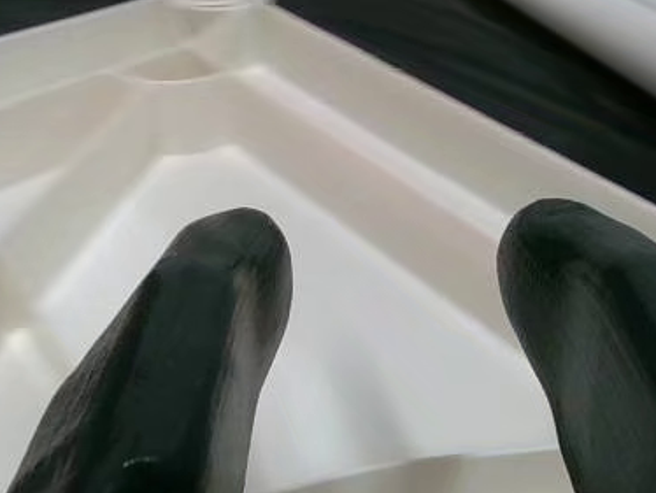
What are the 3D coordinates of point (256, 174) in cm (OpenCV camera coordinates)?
(-2.7, -2.8, 27.3)

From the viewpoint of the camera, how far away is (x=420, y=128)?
0.272m

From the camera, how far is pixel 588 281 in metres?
0.075

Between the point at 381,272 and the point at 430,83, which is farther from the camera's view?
the point at 430,83

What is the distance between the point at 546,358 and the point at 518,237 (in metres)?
0.016

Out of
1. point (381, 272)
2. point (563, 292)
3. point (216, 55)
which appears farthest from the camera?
point (216, 55)

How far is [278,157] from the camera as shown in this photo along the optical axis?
0.274 meters

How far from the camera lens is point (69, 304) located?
0.212 m

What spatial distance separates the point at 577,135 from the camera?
1.014ft

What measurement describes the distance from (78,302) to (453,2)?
30.4 cm

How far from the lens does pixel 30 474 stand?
0.063m

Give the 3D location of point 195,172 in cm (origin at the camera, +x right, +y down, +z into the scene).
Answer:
(-5.1, -2.8, 27.3)

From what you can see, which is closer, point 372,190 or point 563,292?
point 563,292

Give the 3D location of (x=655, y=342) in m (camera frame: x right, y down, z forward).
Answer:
(0.030, 0.009, 0.066)

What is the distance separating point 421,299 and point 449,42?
200 millimetres

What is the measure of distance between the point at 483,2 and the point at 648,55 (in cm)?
13.6

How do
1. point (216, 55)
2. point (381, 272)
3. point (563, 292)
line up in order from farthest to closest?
point (216, 55) > point (381, 272) > point (563, 292)

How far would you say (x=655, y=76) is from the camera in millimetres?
312

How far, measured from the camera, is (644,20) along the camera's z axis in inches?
12.49

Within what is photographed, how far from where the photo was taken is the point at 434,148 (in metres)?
0.268

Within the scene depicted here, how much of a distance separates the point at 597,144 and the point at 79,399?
283 millimetres

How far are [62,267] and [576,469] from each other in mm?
179
